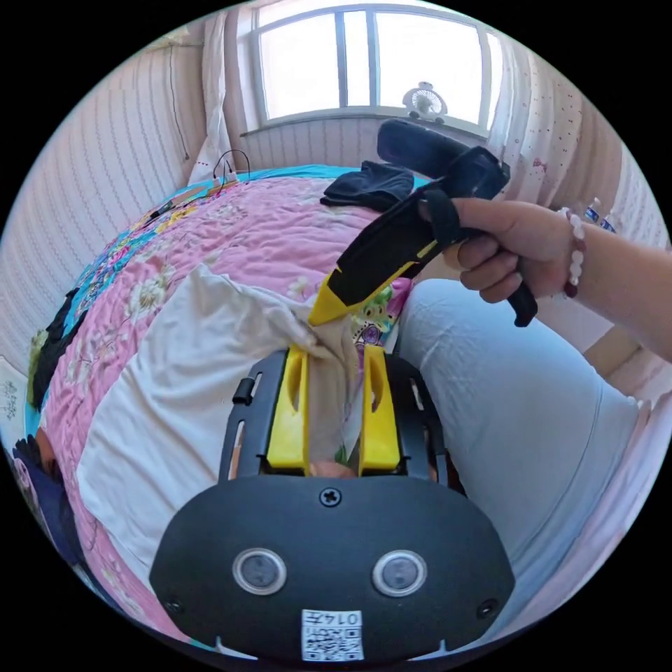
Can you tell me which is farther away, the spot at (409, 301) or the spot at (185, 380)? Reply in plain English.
The spot at (409, 301), it's more distant.
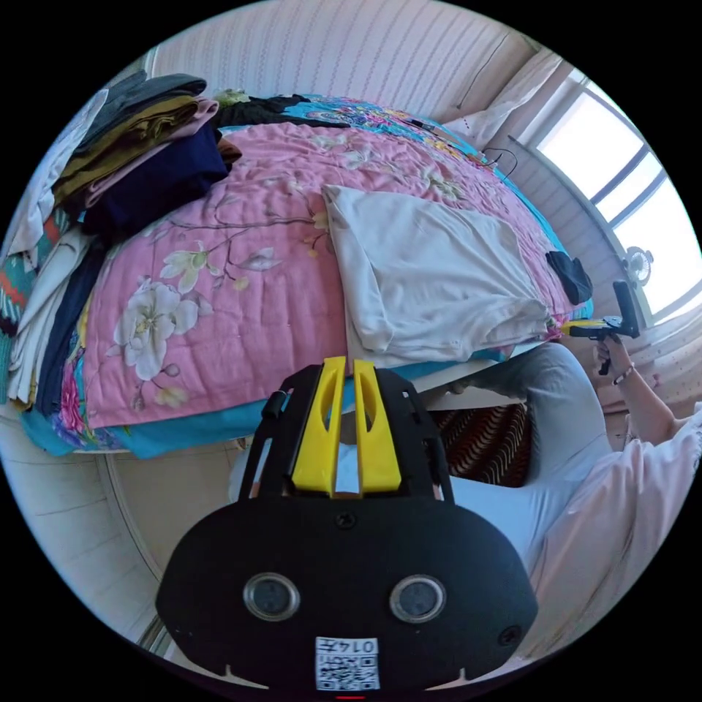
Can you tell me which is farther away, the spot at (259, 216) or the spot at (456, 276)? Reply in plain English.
The spot at (456, 276), it's more distant.
